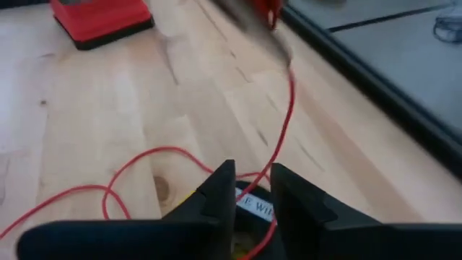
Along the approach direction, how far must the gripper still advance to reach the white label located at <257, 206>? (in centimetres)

1.8 centimetres

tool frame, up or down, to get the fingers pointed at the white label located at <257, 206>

down

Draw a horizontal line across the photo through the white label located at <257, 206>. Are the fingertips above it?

yes

